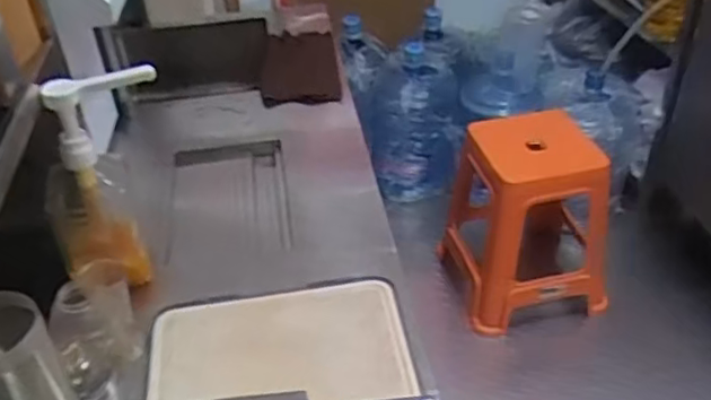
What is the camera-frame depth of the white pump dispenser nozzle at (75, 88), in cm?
82.8
